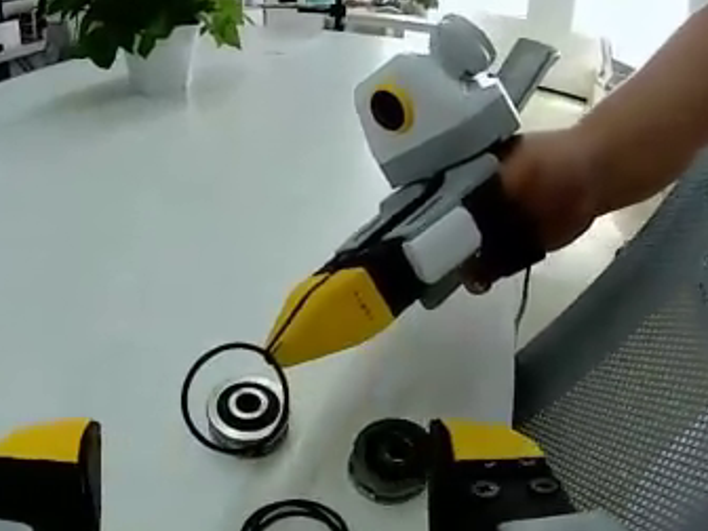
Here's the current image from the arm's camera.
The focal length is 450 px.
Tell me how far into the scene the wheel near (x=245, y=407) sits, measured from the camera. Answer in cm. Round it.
21 cm
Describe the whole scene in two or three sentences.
A hand reaches in from the right, holding a grey, white and black gripper device whose yellow tips grasp a thin black ring above a round metal and black part on a white table. Another black round part and more black rings lie nearby, and two yellow-tipped black jaws show at the bottom of the view. A potted green plant stands at the back of the table, and a grey mesh chair is on the right.
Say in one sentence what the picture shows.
A person uses a hand-held gripper with yellow tips to hold a thin black ring over a round metal and black part on a white table.
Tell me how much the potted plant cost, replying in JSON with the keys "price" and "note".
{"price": null, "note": "The photo can't show what the plant cost, so I can't tell."}
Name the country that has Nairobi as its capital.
Nairobi is the capital of Kenya.
